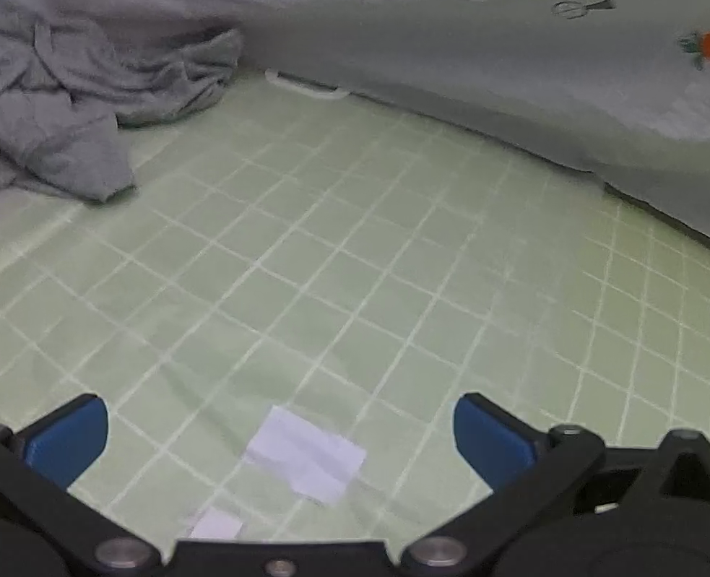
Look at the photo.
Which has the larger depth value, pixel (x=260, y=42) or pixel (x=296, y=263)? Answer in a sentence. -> Between pixel (x=260, y=42) and pixel (x=296, y=263), the one lying at greater depth is pixel (x=260, y=42).
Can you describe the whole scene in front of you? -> A light green checked surface fills most of the view, with a crumpled grey cloth at the upper left and a grey sheet-like material with a few printed motifs along the top. Two small pale patches lie on the surface near the bottom. My black gripper, with blue pads on its fingers, shows along the lower edge.
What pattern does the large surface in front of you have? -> It has a grid of pale lines forming checks on a light green background.
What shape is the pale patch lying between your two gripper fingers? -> Roughly rectangular.
